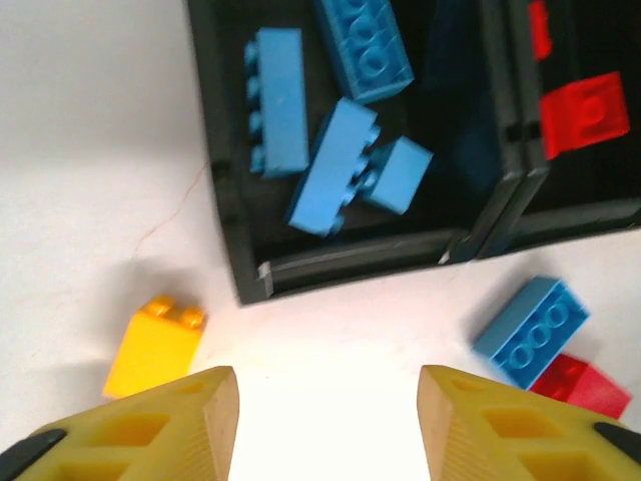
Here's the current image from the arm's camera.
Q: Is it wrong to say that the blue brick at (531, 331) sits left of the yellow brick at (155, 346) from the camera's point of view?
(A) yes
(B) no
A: A
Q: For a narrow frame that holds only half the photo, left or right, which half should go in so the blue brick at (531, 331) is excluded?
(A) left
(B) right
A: A
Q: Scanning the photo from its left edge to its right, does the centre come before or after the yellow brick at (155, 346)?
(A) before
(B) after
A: B
